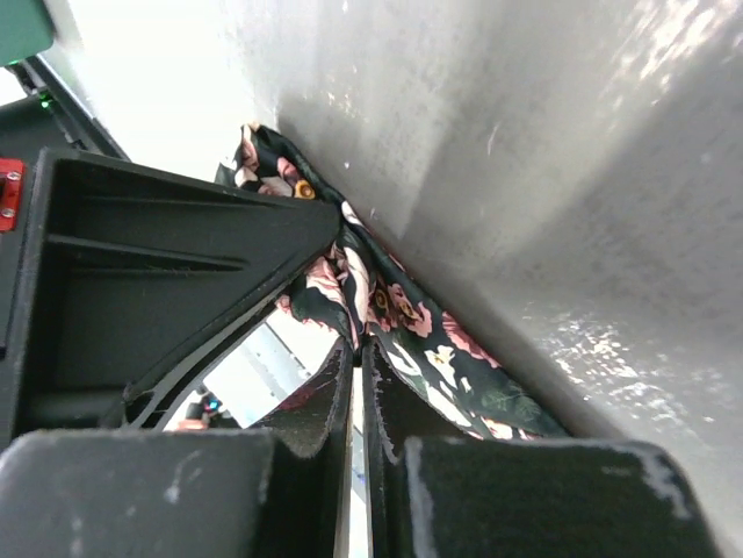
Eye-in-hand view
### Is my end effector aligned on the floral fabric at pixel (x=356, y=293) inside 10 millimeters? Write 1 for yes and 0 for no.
0

